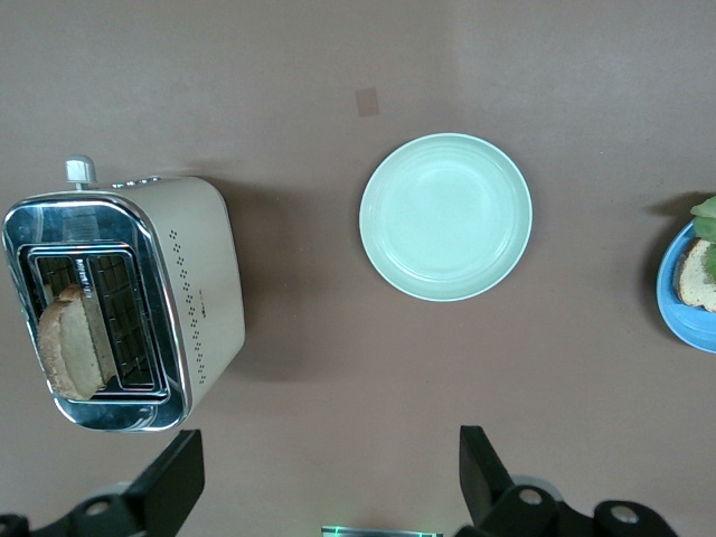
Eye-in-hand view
In this image, the toaster near (x=145, y=245) sits on the gripper's left.
Moving straight along its axis, the tool tip reaches the level of the toaster near (x=145, y=245) after 22.5 cm.
The sideways correction needed to align the end effector with the mint-green plate near (x=445, y=206) is 11.1 cm to the right.
The lateral offset of the bread slice near (x=75, y=351) from the gripper fingertips is 25.1 cm to the left.
